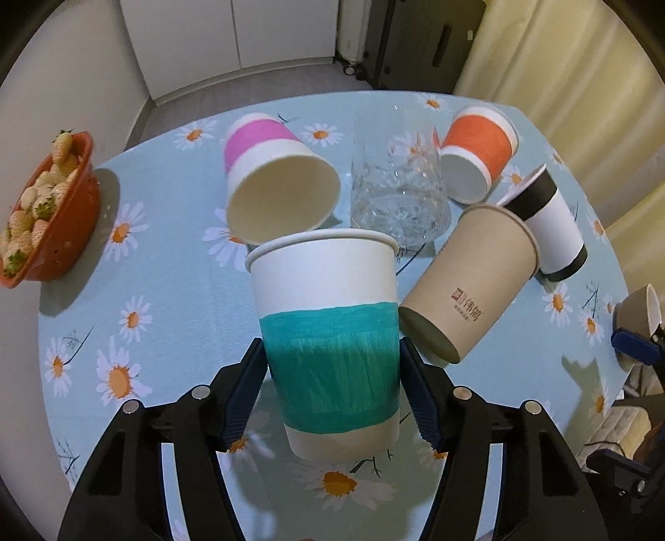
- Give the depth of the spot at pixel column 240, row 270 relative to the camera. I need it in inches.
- 7.0 in
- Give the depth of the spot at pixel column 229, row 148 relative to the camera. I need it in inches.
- 6.1 in
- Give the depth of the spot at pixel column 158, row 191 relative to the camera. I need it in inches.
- 7.8 in
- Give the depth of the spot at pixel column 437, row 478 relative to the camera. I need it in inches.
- 5.2 in
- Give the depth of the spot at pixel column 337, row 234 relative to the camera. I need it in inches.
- 3.6 in
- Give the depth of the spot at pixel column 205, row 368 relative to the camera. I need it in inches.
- 6.0 in
